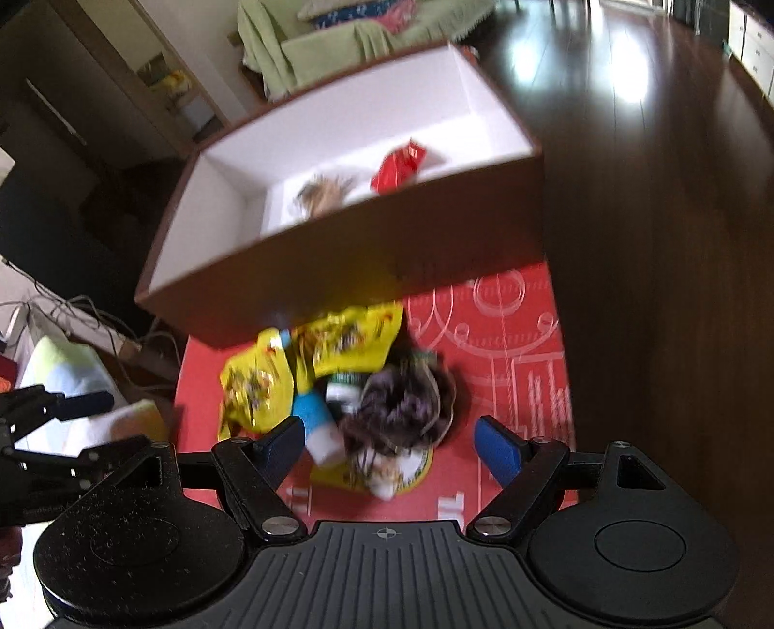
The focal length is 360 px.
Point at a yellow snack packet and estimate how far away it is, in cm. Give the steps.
Location: (353, 339)
Opposite edges: (295, 360), (400, 328)
Span in pixels = sqrt((400 - 295)**2 + (360 - 328)**2) = 110 px
Actual span ~ 9.0 cm
Distance = focal length * actual span / span in pixels = 360 * 9.0 / 110 = 29.5 cm
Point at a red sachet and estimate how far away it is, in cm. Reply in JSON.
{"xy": [401, 164], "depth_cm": 35.4}
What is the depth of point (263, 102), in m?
1.645
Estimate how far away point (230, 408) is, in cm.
29.3
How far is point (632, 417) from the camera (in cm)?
74.9
